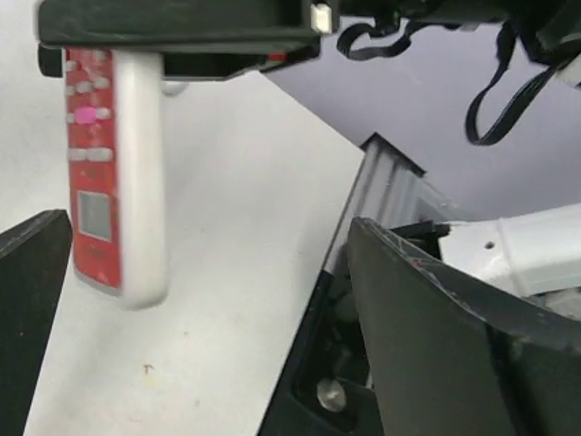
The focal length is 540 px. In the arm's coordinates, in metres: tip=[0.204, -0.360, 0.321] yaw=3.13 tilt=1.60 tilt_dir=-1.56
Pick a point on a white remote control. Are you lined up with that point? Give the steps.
White remote control: at (113, 87)
Going straight down, the gripper lands at: (166, 275)
Gap right in the image ≈ -0.033 m
Gap up in the image ≈ 0.041 m
Image right, in the arm's axes = (cos(yaw), sin(yaw)) = (cos(3.13), sin(3.13)) = (-1.000, 0.012)
Image up, in the arm's axes = (-sin(yaw), cos(yaw)) = (-0.012, -1.000)
Move = gap right × image right + gap up × image up = -0.033 × (-1.000, 0.012) + 0.041 × (-0.012, -1.000) = (0.033, -0.041) m
Target = tip + move = (0.204, -0.360) + (0.033, -0.041) = (0.237, -0.401) m
Distance to move = √(0.033² + (-0.041)²) = 0.053 m
Lined up (within 0.02 m)? 0.053 ≥ 0.02, so no
